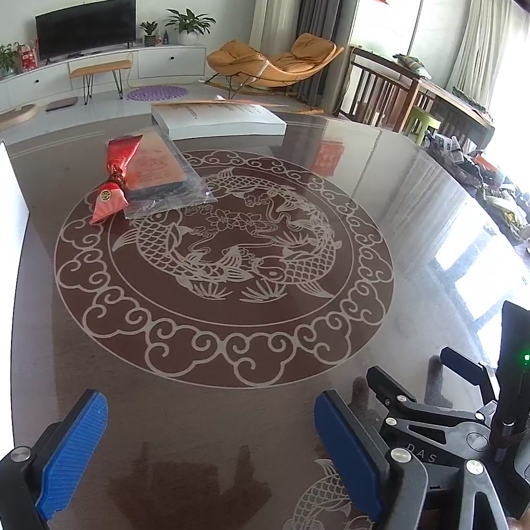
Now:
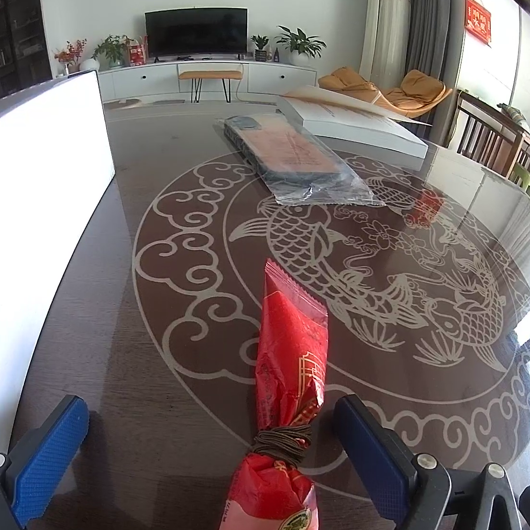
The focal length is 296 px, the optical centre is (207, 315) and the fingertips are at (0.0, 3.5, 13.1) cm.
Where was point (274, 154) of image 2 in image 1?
[135, 175]
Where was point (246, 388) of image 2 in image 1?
[131, 336]
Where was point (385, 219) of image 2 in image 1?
[227, 205]
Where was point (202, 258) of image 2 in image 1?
[96, 266]
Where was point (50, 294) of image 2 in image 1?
[11, 314]
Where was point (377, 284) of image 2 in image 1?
[213, 258]
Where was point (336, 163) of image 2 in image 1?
[183, 171]
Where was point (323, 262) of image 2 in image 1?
[174, 251]
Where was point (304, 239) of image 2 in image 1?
[162, 238]
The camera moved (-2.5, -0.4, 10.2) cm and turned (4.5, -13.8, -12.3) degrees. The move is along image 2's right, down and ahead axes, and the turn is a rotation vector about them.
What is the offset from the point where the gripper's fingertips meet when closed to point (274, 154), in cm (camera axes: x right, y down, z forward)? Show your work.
Match in image 1: (135, 175)
Lens distortion: large, but it has little effect on this depth
With the camera's turn undone = (135, 175) rotated by (-4.5, 13.8, 12.3) degrees = (236, 200)
Parallax in y = 200 - 154 = 46 px
Pixels from centre = 200 - 315 = -115 px
Depth = (focal length × move down - pixels from centre × move ahead) / parallax = (296 × (-0.4) - (-115) × 10.2) / 46 = (-118.4 - (-1173)) / 46 = 1054.6 / 46 = 22.9 cm
Right of the camera ≈ 5.9 cm
Down from the camera ≈ -14.2 cm
Offset = (right, down, depth) - fingertips = (5.9, -14.2, 22.9) - (0.0, 3.5, 13.1) = (5.9, -17.7, 9.8) cm
Would closing now pinch that exact spot? no
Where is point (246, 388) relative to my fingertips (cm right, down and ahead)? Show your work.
Match in image 1: (131, 336)
Lens distortion: too large to triangulate
Depth by eye ≈ 12.1 cm
Right of the camera = (x - centre x) × depth / focal length = (246 - 207) × 12.1 / 296 = 1.6 cm
Down from the camera = (y - centre y) × depth / focal length = (388 - 315) × 12.1 / 296 = 3.0 cm
Offset = (right, down, depth) - fingertips = (1.6, 3.0, 12.1) - (0.0, 3.5, 13.1) = (1.6, -0.5, -1.0) cm
Would closing now pinch that exact spot? yes
